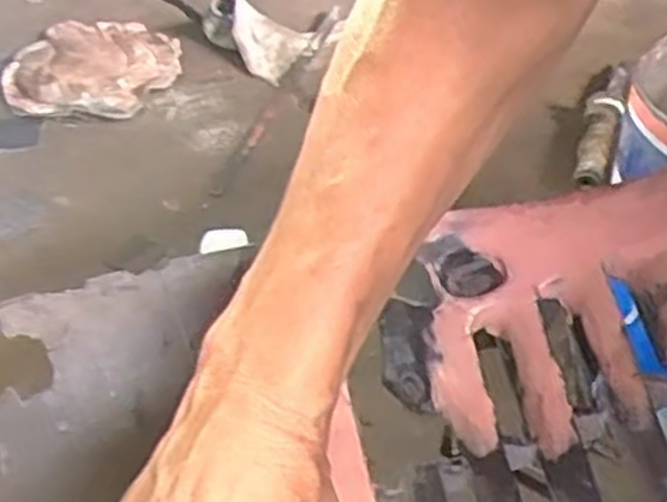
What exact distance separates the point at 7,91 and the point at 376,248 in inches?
22.68

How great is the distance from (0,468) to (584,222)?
277 mm

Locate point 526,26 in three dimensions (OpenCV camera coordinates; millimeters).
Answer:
(65, -76, 310)

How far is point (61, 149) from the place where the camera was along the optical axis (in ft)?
2.359

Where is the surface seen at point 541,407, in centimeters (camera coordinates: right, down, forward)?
(8.0, 6.0, 34.9)

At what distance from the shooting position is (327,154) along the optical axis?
12.24 inches

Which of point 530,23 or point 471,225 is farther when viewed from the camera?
point 471,225

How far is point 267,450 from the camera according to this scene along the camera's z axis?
0.292m

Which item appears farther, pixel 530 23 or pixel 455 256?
pixel 455 256

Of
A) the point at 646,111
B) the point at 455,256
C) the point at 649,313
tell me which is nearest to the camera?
the point at 649,313

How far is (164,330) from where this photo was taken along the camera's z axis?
0.397 meters

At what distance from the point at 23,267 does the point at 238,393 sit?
36.9 centimetres

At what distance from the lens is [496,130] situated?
0.330 m

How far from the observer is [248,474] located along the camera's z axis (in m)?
0.285

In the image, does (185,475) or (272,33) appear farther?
(272,33)

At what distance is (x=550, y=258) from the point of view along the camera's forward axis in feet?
1.175

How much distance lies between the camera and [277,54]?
0.827 m

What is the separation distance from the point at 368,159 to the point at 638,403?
129 millimetres

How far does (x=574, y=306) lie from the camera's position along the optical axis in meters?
0.355

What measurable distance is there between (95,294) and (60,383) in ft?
0.146

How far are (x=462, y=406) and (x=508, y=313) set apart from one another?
0.042m

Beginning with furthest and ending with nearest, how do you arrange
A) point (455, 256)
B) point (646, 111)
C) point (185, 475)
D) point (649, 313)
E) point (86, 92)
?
point (86, 92), point (646, 111), point (455, 256), point (649, 313), point (185, 475)

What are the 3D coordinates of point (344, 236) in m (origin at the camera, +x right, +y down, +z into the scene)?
(0.003, -0.005, 0.301)
